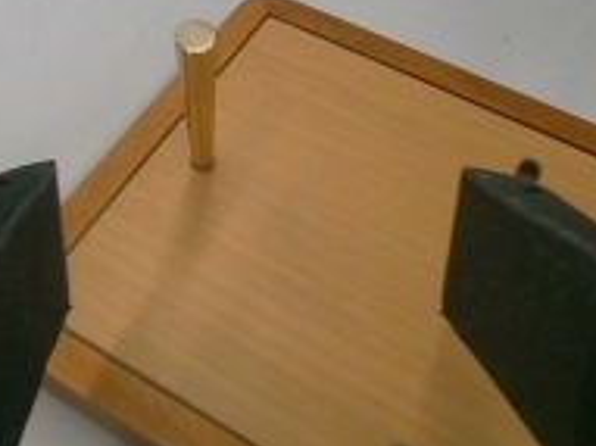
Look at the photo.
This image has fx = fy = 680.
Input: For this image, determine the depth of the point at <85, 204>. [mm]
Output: ~147 mm
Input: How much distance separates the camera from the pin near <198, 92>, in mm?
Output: ~141 mm
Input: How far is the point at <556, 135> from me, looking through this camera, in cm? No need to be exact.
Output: ~17 cm
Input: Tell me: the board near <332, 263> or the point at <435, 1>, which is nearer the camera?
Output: the board near <332, 263>
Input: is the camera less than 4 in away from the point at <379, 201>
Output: no
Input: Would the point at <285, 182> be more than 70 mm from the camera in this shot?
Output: yes
